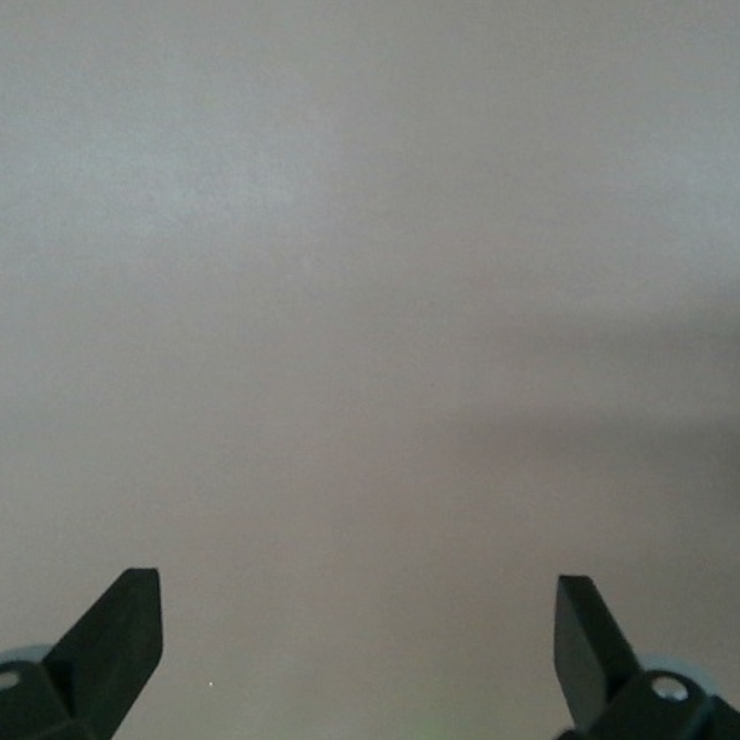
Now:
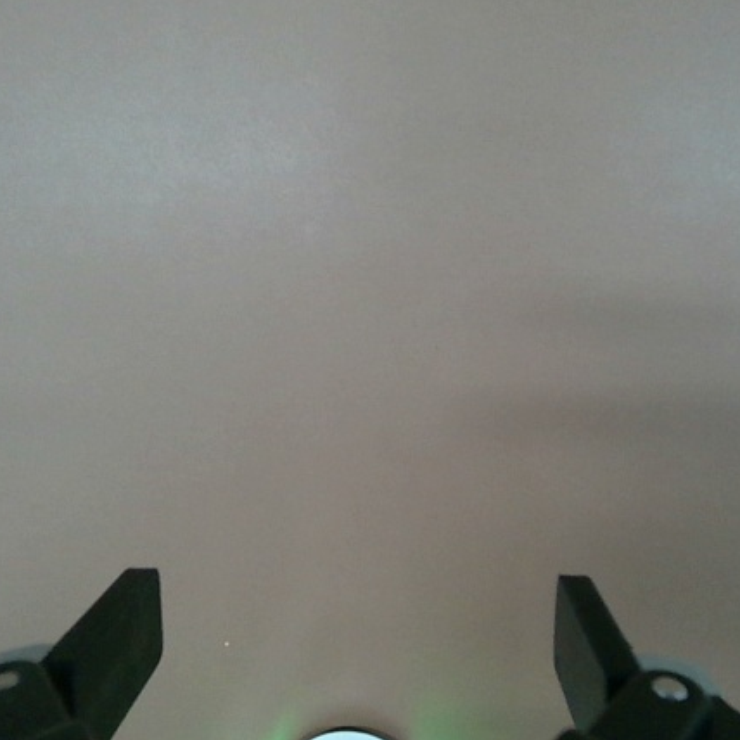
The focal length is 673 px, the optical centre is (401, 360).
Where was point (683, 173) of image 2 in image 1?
[679, 216]
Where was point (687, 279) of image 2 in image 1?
[681, 320]
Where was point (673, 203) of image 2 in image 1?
[668, 245]
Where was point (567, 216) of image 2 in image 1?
[564, 256]
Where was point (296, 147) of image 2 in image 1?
[295, 181]
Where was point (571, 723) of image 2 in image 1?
on the gripper
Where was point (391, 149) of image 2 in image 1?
[390, 185]
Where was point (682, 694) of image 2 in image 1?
on the gripper
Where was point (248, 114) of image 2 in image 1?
[247, 148]
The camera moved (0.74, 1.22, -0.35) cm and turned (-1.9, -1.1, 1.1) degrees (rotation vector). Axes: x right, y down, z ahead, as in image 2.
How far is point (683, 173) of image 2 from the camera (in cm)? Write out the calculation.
In image 1: (679, 216)
Lens distortion: small
Without the rotation = (679, 216) rotated by (1.9, 1.1, -1.1) degrees = (693, 186)
Parallax in y = 186 − 173 = 13 px
Pixels from centre = 186 − 360 = -174 px
Depth = (focal length × move down − pixels from centre × move ahead) ÷ parallax = (673 × 1.22 − (-174) × (-0.35)) ÷ 13 = (821.06 − 60.9) ÷ 13 = 760.16 ÷ 13 = 58.5 cm
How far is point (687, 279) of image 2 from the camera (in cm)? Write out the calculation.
In image 1: (681, 320)
Lens distortion: small
Without the rotation = (681, 320) rotated by (1.9, 1.1, -1.1) degrees = (696, 292)
Parallax in y = 292 − 279 = 13 px
Pixels from centre = 292 − 360 = -68 px
Depth = (focal length × move down − pixels from centre × move ahead) ÷ parallax = (673 × 1.22 − (-68) × (-0.35)) ÷ 13 = (821.06 − 23.8) ÷ 13 = 797.26 ÷ 13 = 61.3 cm
